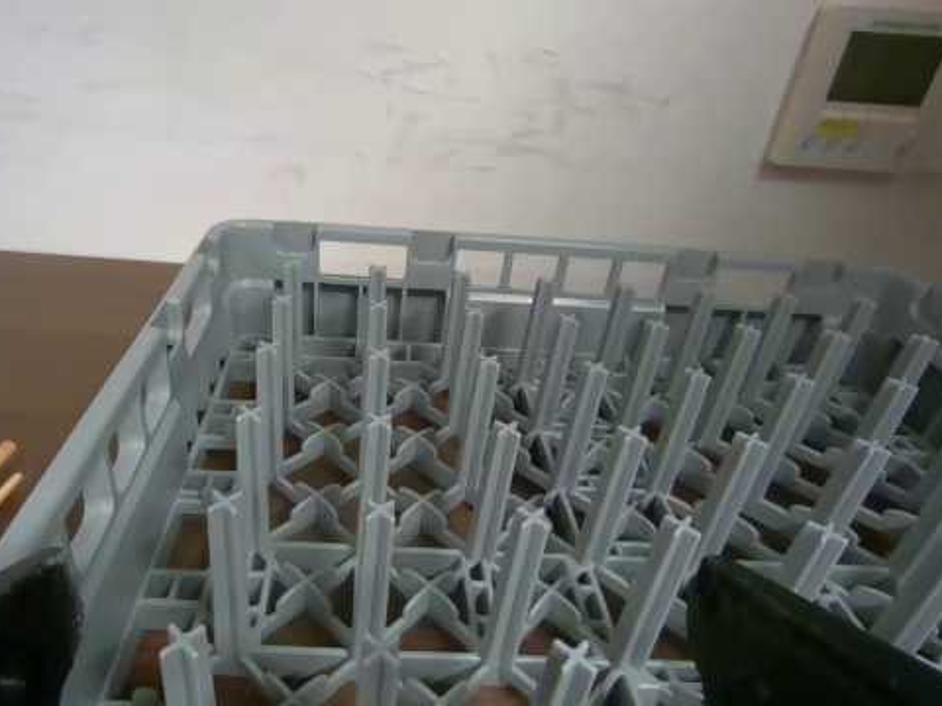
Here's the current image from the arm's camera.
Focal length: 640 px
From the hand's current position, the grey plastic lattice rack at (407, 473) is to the right.
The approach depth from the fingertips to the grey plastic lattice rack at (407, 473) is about 0.229 meters.
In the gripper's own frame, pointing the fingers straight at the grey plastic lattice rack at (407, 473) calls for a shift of 0.013 meters right and 0.143 meters down.
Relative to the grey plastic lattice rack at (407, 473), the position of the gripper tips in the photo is lower.
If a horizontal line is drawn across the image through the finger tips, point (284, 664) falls below it.
